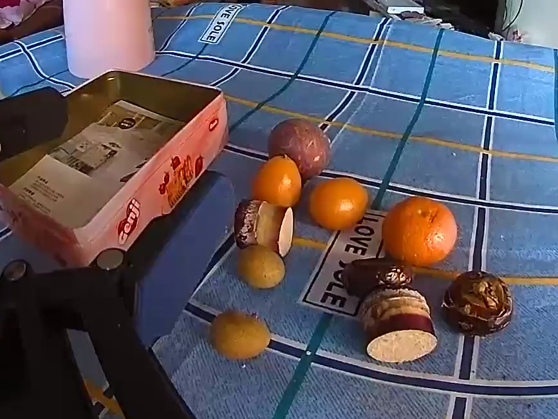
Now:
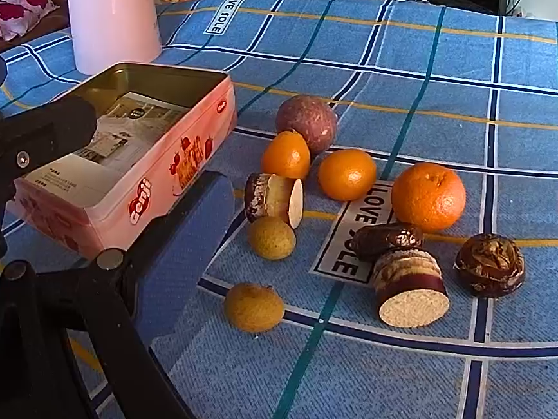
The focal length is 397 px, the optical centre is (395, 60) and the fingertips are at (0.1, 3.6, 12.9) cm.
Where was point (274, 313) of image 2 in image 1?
[260, 342]
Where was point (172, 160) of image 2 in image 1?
[161, 179]
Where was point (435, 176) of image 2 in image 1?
[427, 212]
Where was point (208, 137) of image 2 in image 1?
[199, 156]
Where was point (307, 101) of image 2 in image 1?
[300, 126]
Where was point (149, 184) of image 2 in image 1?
[138, 204]
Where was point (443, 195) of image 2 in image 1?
[435, 231]
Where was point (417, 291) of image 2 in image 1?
[406, 331]
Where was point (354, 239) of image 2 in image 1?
[343, 271]
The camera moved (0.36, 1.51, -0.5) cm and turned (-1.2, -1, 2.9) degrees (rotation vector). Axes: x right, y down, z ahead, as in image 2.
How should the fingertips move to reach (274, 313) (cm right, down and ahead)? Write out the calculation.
In image 1: (260, 342)
Lens distortion: too large to triangulate
Depth by eye ≈ 15.1 cm
Right of the camera ≈ -5.7 cm
Down from the camera ≈ 11.8 cm
Offset = (right, down, depth) - fingertips = (-5.7, 11.8, 15.1) - (0.1, 3.6, 12.9) = (-5.8, 8.2, 2.2) cm
If I closed now, would that point be between the fingertips? no
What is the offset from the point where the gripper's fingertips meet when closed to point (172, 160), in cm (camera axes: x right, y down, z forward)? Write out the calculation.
In image 1: (161, 179)
Lens distortion: too large to triangulate
Depth by eye ≈ 23.3 cm
Right of the camera ≈ -15.3 cm
Down from the camera ≈ 6.8 cm
Offset = (right, down, depth) - fingertips = (-15.3, 6.8, 23.3) - (0.1, 3.6, 12.9) = (-15.4, 3.2, 10.4) cm
If I closed now, would that point be between the fingertips? no
